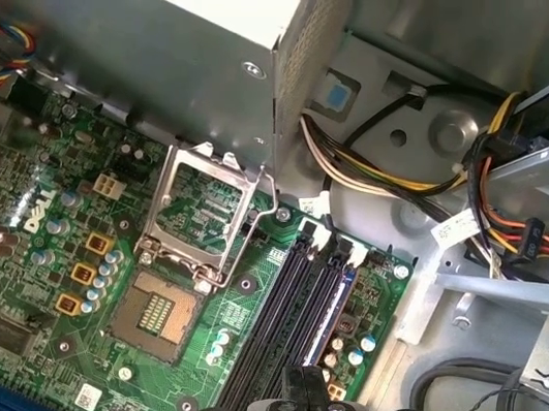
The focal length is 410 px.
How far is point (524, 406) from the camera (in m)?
0.236
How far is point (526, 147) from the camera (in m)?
0.163
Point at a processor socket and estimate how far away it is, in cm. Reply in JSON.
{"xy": [155, 310], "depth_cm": 22.3}
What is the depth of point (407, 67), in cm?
23.6
